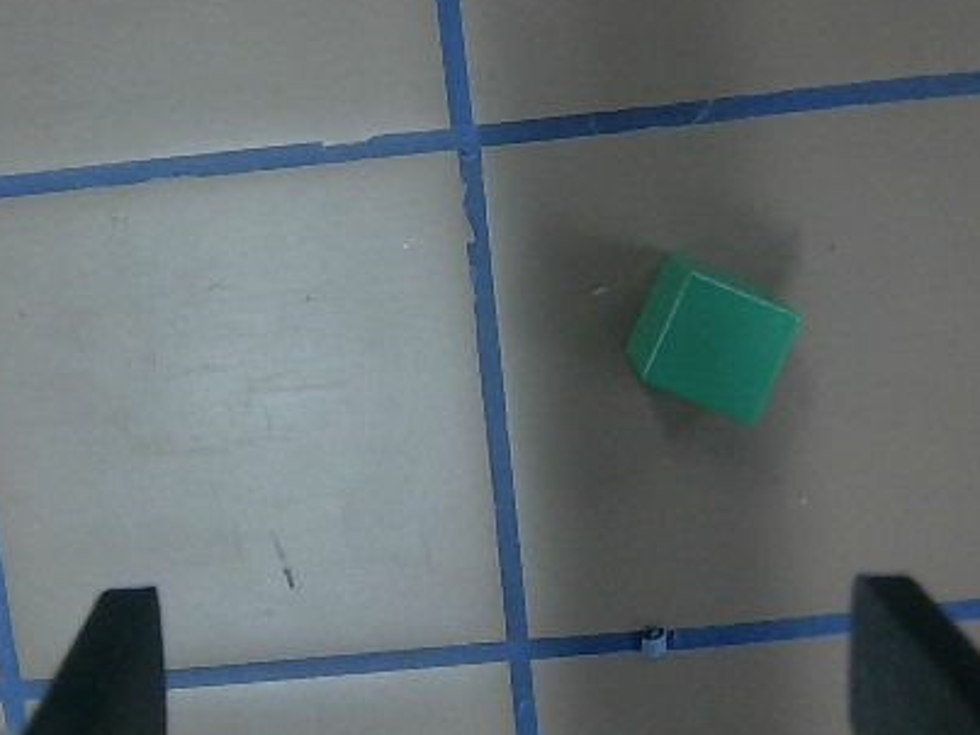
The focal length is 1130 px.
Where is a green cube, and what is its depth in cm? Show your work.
Position in the image: (708, 341)
Opposite edges: (644, 312), (778, 371)
Size in pixels = √((778 - 644)² + (371 - 312)²) = 146 px
Real size ≈ 5.8 cm
Depth = focal length × real size / size in pixels = 1130 × 5.8 / 146 = 44.9 cm
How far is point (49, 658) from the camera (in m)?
0.532
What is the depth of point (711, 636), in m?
0.518
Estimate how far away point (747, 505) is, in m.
0.510
